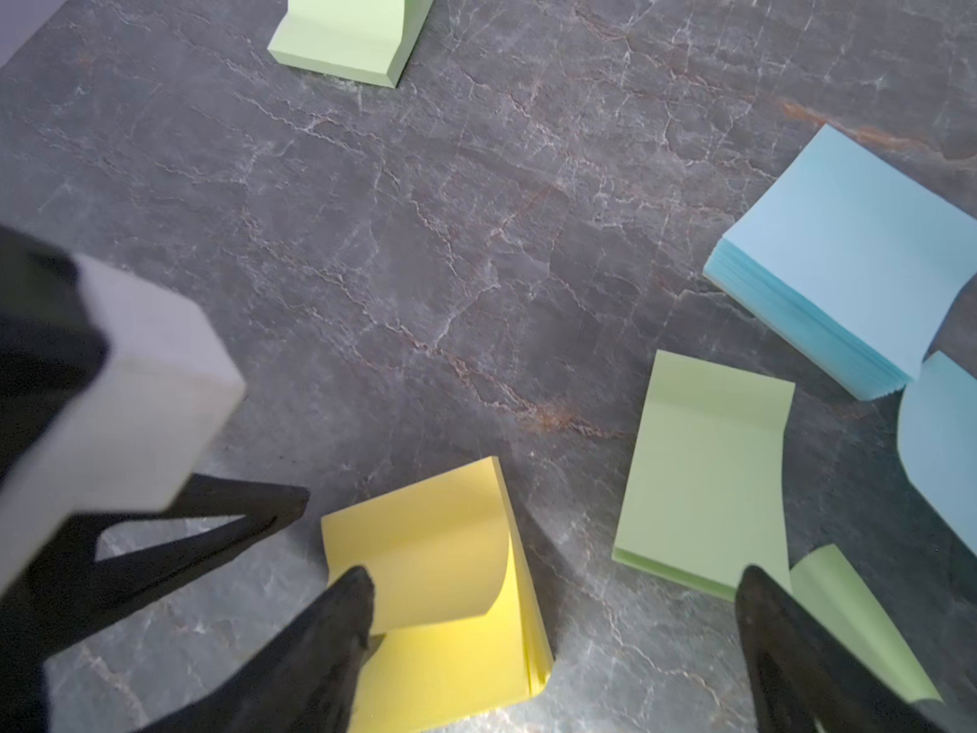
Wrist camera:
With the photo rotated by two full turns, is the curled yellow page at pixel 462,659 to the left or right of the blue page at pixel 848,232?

Left.

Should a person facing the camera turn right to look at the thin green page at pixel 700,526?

No.

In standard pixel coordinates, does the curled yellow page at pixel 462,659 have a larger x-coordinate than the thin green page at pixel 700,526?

No.

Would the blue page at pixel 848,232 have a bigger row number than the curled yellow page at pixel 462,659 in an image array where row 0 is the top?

No.

